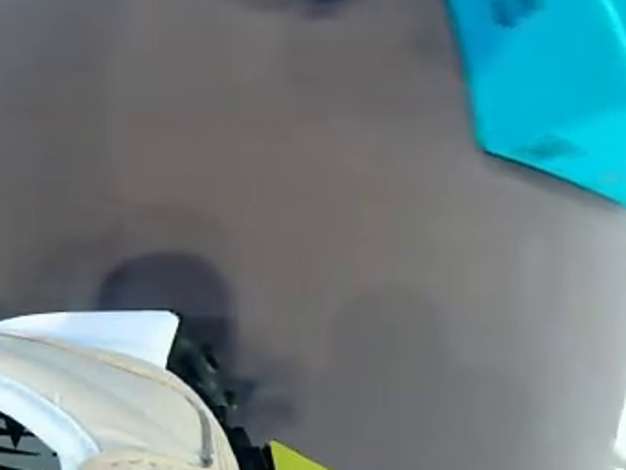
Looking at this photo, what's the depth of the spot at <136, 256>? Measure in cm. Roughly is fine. 18 centimeters
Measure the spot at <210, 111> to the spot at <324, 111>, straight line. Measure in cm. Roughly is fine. 7 centimeters
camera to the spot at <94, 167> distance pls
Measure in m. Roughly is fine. 0.18 meters
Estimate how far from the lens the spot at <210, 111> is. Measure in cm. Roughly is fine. 20 centimeters
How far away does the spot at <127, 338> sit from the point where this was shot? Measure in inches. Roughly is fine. 4 inches
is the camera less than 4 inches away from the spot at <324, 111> no
